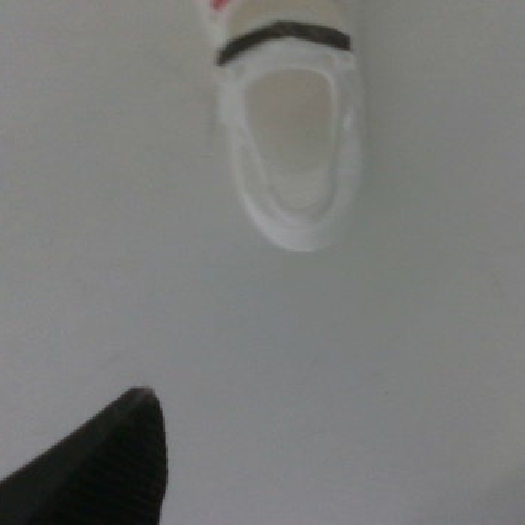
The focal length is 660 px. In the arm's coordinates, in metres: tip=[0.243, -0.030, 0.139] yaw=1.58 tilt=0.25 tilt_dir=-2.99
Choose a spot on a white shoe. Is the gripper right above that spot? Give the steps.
White shoe: at (282, 41)
Going straight down, the gripper lands at: (361, 306)
Offset right in the picture ≈ -0.023 m
Offset up in the picture ≈ 0.086 m
Picture right, in the arm's axes = (cos(yaw), sin(yaw)) = (cos(1.58), sin(1.58)) = (-0.009, 1.000)
Picture up, in the arm's axes = (-sin(yaw), cos(yaw)) = (-1.000, -0.009)
Move = offset right * picture right + offset up * picture up = -0.023 * (-0.009, 1.000) + 0.086 * (-1.000, -0.009) = (-0.086, -0.024) m
New position = tip + move = (0.243, -0.030) + (-0.086, -0.024) = (0.157, -0.054) m
Length of the move = sqrt((-0.086)^2 + (-0.024)^2) = 0.089 m
Lined up (within 0.02 m)? 0.089 >= 0.02, so no
